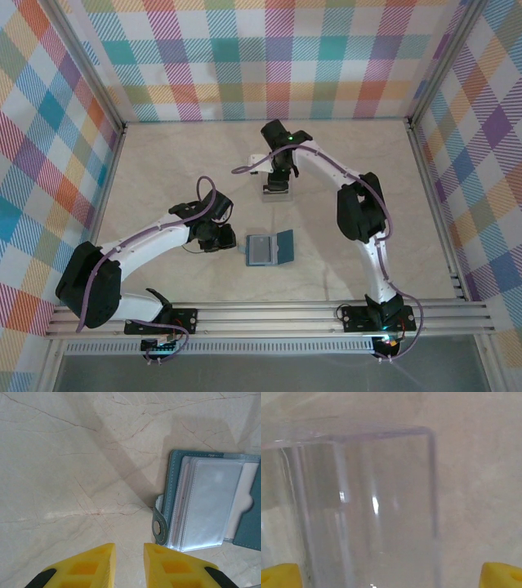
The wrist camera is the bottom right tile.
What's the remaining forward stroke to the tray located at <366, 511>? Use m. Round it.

0.07 m ahead.

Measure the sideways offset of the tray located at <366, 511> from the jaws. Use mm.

13 mm to the left or so.

